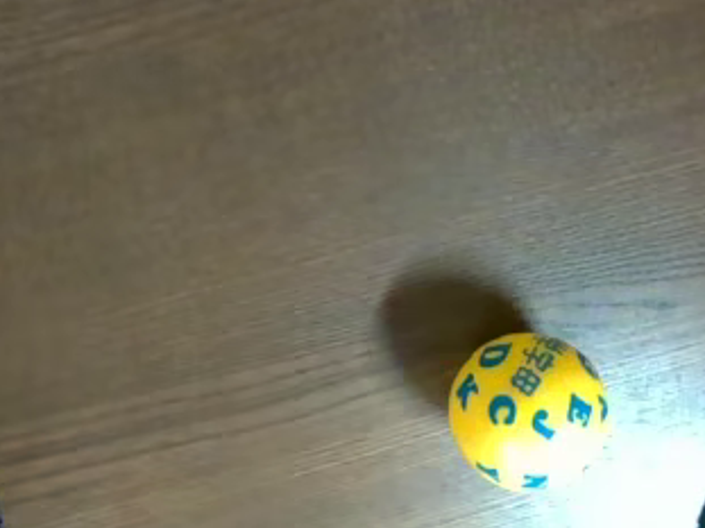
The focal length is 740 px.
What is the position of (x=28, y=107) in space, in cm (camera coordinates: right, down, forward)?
(-13.0, -6.3, 29.5)

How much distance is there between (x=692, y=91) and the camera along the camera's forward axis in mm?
328

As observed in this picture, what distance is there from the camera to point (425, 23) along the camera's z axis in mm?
308

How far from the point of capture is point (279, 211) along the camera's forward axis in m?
0.316

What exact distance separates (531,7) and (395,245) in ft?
0.385

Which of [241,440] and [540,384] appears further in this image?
[241,440]

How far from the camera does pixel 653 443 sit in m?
0.361

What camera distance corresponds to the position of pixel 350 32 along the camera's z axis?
0.305 meters

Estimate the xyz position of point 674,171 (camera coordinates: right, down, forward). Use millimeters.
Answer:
(148, -43, 334)

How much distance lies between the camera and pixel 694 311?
349mm

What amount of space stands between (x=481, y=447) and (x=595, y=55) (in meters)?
0.175

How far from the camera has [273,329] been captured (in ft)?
1.068

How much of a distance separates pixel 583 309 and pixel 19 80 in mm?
263

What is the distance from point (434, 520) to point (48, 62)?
26.6 cm

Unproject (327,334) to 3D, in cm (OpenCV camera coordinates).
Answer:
(-1.1, 3.1, 32.9)

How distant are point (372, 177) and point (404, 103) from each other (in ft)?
0.113

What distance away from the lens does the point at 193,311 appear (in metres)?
0.320

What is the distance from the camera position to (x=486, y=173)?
0.323 metres

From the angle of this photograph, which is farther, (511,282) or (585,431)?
(511,282)

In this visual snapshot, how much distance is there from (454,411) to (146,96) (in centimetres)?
18.1

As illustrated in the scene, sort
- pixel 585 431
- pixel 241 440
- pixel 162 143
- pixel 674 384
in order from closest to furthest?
pixel 585 431 < pixel 162 143 < pixel 241 440 < pixel 674 384

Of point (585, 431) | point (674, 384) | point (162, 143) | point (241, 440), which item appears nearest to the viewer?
point (585, 431)

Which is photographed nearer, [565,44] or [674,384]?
[565,44]
